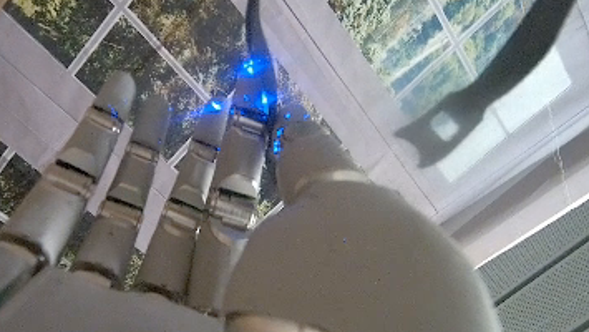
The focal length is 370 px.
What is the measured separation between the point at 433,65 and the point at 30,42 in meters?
0.61

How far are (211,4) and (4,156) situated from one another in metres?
0.38

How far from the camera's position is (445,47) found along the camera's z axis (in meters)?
0.66

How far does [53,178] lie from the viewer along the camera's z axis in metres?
0.10

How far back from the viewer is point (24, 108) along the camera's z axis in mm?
486

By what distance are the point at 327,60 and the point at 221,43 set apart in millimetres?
167

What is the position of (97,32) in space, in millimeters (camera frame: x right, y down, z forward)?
(-277, -174, 490)

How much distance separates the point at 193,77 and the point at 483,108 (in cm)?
48.9

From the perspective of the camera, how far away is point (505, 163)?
2.544 feet

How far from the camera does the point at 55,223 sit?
9.3 cm

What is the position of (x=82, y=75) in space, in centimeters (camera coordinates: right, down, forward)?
(-30.9, -12.4, 50.0)

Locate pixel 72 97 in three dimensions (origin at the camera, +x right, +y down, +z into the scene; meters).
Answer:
(-0.330, -0.097, 0.504)

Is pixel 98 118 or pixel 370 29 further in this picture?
pixel 370 29

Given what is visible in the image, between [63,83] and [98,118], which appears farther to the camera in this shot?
[63,83]

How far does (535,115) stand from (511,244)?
221 mm

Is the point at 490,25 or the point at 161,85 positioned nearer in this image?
the point at 161,85

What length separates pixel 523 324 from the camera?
1.32 m

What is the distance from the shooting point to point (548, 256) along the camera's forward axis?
1417 millimetres

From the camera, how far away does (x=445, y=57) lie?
66.9 centimetres

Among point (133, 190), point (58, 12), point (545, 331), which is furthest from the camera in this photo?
point (545, 331)

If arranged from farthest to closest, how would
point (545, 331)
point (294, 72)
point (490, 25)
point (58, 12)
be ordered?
point (545, 331), point (490, 25), point (294, 72), point (58, 12)

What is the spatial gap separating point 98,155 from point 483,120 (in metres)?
0.72

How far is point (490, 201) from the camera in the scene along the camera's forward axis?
799mm
